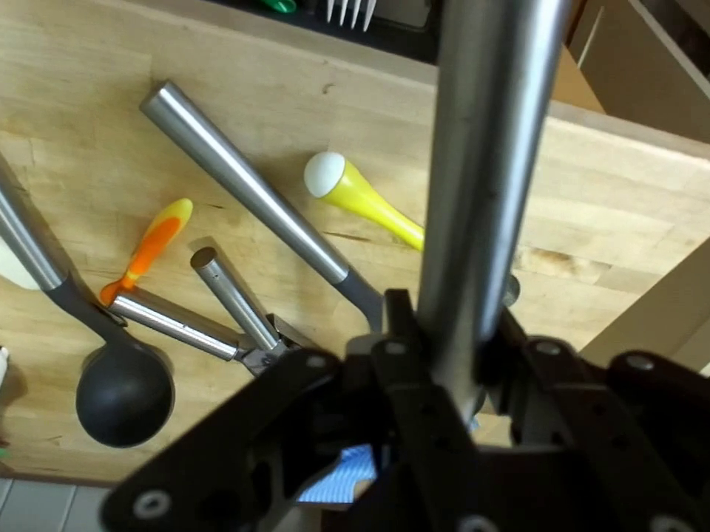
Prompt: the camera and the orange utensil near (x=155, y=239) more than 19 cm apart? True or false?
Response: true

Prompt: Along the viewing direction, how far away is the spot at pixel (x=190, y=190) (centimetres)?
Response: 33.1 cm

Prompt: Estimate the camera's range to the smaller round-bowled black ladle near (x=125, y=395). Use centimetres.
Response: 47.0 cm

Prompt: When you look at this picture and think about how far things are from the camera, which would you say is nearer, the spot at pixel (x=683, y=362) or the spot at pixel (x=543, y=489)?
Response: the spot at pixel (x=543, y=489)

Prompt: distance camera the spot at pixel (x=452, y=179)
Use centimetres.
Response: 11.5 cm

Prompt: please estimate depth for the spot at pixel (x=408, y=406)
Use centimetres.
Response: 9.8 cm

